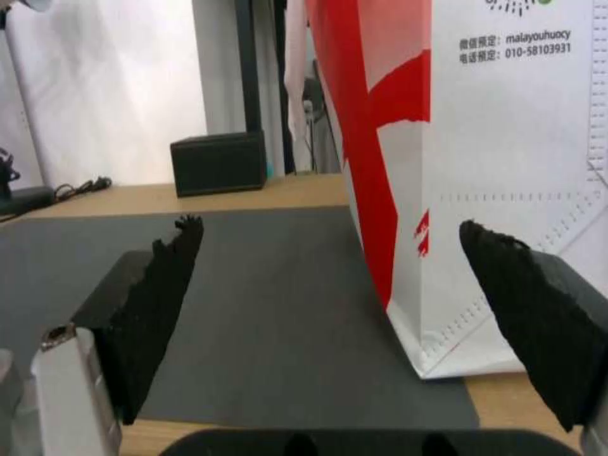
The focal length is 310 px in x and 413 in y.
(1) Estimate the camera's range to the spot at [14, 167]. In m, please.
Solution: About 0.91 m
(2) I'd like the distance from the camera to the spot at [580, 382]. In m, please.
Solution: About 0.07 m
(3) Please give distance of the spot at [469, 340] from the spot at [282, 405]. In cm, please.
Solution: About 13 cm
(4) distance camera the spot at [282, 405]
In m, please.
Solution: About 0.22 m
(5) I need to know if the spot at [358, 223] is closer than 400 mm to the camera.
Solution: Yes
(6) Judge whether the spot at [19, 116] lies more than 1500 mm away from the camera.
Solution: No
